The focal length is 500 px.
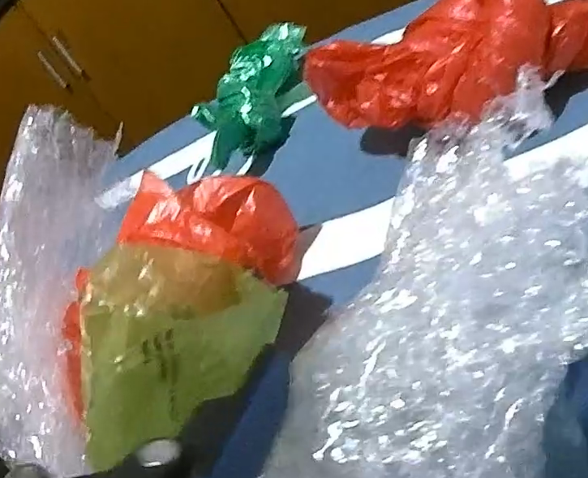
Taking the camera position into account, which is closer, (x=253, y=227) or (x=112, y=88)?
(x=253, y=227)

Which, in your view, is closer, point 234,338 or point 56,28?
point 234,338

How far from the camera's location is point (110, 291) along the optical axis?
0.458 ft

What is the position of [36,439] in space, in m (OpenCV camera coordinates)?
(-0.098, 0.070, 0.153)

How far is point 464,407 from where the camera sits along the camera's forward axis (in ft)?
0.327

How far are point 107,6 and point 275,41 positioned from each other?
80.9cm

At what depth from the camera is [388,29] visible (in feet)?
1.004

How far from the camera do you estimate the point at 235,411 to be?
0.296 ft

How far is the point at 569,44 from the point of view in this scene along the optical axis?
161mm

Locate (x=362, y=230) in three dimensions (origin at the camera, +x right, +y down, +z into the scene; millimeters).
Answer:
(29, -3, 210)

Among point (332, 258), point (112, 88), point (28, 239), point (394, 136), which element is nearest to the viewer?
point (28, 239)

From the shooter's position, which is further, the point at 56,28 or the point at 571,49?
the point at 56,28

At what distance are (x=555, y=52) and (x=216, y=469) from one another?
17.9 centimetres

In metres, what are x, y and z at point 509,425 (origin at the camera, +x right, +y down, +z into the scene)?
(0.045, 0.042, 0.096)

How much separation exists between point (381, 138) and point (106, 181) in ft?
0.449

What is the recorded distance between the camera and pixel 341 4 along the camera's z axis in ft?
3.011

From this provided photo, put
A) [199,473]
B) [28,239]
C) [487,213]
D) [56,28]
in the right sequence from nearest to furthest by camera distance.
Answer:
1. [199,473]
2. [487,213]
3. [28,239]
4. [56,28]

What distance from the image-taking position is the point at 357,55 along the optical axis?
20.0 cm

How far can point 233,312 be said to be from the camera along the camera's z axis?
151 mm

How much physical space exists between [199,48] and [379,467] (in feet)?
3.340

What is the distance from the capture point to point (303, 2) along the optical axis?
3.010 ft

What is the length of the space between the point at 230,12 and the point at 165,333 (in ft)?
3.075
